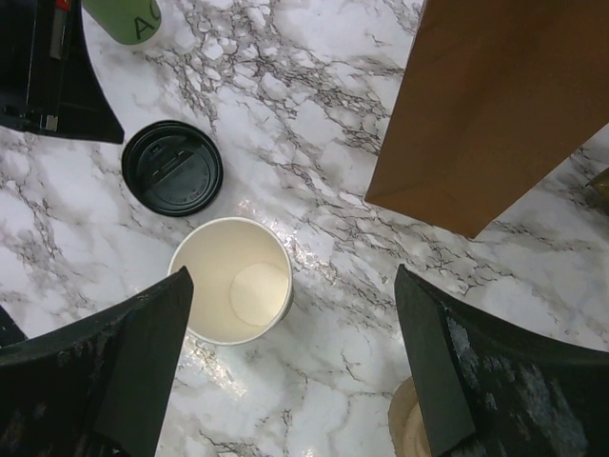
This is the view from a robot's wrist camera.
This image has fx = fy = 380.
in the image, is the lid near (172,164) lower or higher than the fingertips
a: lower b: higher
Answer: b
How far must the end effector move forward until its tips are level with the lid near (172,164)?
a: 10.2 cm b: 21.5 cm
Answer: b
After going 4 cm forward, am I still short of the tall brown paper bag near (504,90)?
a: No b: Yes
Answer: b
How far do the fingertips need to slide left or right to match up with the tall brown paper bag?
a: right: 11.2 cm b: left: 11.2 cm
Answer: a
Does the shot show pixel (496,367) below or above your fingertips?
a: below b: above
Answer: a
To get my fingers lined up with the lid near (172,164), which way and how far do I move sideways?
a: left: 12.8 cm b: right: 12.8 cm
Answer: a
